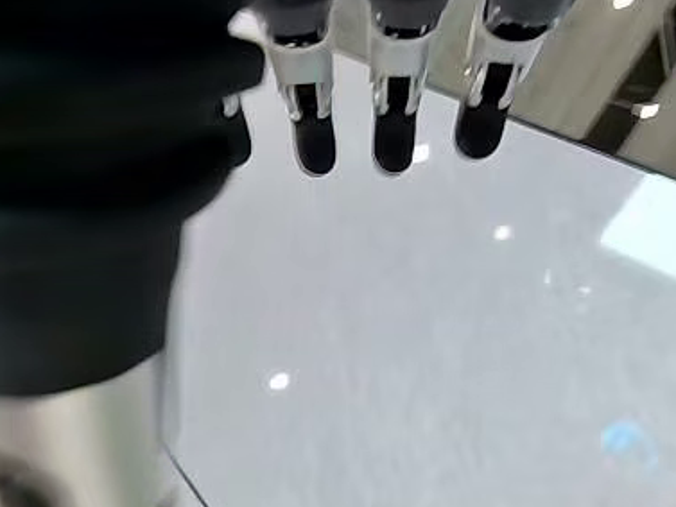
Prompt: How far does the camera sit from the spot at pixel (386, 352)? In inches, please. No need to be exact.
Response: 27 inches.

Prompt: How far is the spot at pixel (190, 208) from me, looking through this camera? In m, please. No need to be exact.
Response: Depth: 0.08 metres.

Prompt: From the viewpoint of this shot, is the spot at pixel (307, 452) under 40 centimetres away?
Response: No

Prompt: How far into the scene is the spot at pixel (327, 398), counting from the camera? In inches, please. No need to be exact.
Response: It's roughly 28 inches from the lens.

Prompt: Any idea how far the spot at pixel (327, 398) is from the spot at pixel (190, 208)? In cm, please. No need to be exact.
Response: About 66 centimetres apart.

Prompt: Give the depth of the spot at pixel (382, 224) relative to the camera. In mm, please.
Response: Estimated at 734 millimetres.

